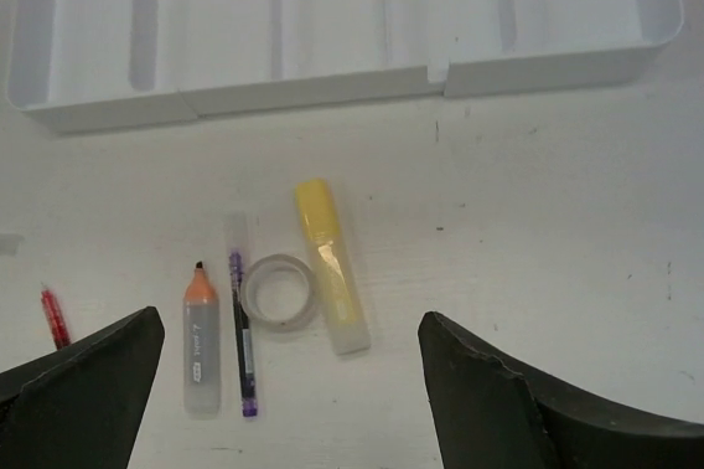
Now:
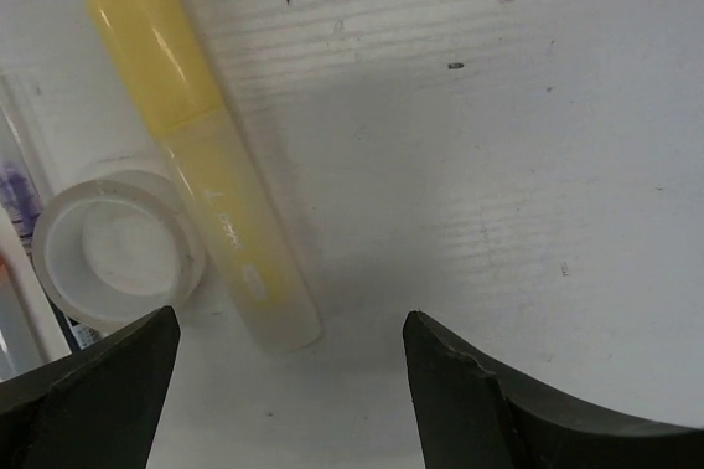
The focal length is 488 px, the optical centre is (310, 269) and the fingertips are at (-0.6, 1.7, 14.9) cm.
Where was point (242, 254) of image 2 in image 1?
[338, 295]
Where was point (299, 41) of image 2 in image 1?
[373, 213]
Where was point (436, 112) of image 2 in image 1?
[431, 247]
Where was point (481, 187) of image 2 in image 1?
[452, 282]
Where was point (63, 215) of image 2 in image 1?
[259, 270]
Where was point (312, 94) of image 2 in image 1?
[377, 235]
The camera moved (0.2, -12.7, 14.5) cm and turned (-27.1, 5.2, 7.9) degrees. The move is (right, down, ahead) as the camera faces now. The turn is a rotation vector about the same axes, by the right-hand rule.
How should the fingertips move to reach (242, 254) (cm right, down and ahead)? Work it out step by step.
Match in image 1: (338, 295)
Lens distortion: small
Corrected for the turn = (338, 295) rotated by (27.1, -5.2, -7.9) degrees = (280, 51)
Parallax in y = 51 − 254 = -203 px
Pixels from centre = 51 − 269 = -218 px
Depth = (focal length × move down − pixels from centre × move ahead) / parallax = (488 × (-12.7) − (-218) × 14.5) / (-203) = (-6197.6 − (-3161)) / (-203) = -3036.6 / (-203) = 15.0 cm
Right of the camera = (x − centre x) × depth / focal length = (242 − 310) × 15.0 / 488 = -2.1 cm
Down from the camera = (y − centre y) × depth / focal length = (254 − 269) × 15.0 / 488 = -0.5 cm
From the fingertips = (right, down, depth) − fingertips = (-2.1, -0.5, 15.0) − (-0.6, 1.7, 14.9) = (-1.5, -2.2, 0.1) cm
Between the fingers? no
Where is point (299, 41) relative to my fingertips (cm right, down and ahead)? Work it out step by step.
Match in image 1: (373, 213)
Lens distortion: small
Corrected for the turn = (373, 213) rotated by (27.1, -5.2, -7.9) degrees = (307, -61)
Parallax in y = -61 − 41 = -102 px
Pixels from centre = -61 − 269 = -330 px
Depth = (focal length × move down − pixels from centre × move ahead) / parallax = (488 × (-12.7) − (-330) × 14.5) / (-102) = (-6197.6 − (-4785)) / (-102) = -1412.6 / (-102) = 13.8 cm
Right of the camera = (x − centre x) × depth / focal length = (299 − 310) × 13.8 / 488 = -0.3 cm
Down from the camera = (y − centre y) × depth / focal length = (41 − 269) × 13.8 / 488 = -6.4 cm
From the fingertips = (right, down, depth) − fingertips = (-0.3, -6.4, 13.8) − (-0.6, 1.7, 14.9) = (0.3, -8.1, -1.1) cm
Between the fingers? no
